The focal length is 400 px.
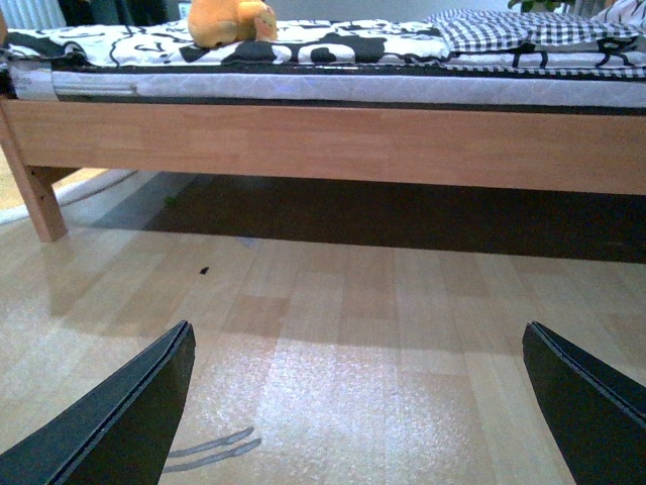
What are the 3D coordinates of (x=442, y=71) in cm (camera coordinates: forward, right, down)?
(86.1, 25.7, -37.8)

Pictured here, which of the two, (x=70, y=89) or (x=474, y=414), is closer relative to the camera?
(x=474, y=414)

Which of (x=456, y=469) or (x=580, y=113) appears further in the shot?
(x=580, y=113)

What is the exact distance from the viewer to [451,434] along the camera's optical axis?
651 mm

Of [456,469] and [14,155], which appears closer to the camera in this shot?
[456,469]

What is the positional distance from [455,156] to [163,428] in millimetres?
914

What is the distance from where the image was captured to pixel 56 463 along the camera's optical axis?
0.197ft

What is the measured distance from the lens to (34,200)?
1113 millimetres

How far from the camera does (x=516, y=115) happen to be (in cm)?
83.8

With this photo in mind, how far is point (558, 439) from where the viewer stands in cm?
9.0

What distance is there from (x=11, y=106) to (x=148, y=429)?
1.218 meters

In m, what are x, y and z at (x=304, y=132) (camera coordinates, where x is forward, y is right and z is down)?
(0.920, -0.043, -0.261)

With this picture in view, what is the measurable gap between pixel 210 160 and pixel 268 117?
0.625 feet

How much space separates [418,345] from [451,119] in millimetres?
484

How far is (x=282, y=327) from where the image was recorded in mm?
882

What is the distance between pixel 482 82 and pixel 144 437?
933 mm

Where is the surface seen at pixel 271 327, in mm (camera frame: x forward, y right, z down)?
(882, -114, 177)

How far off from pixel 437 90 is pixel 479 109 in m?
0.104

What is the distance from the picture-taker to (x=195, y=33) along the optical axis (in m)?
0.989

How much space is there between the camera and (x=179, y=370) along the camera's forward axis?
9.1 centimetres

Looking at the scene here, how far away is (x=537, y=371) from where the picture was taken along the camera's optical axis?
96 mm
